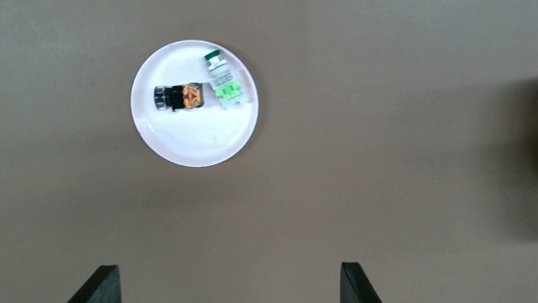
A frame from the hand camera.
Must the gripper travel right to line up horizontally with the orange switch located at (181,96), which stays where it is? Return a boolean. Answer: False
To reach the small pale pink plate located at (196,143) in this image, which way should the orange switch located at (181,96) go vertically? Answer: Down.
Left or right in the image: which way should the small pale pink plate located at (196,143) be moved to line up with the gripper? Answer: Right.
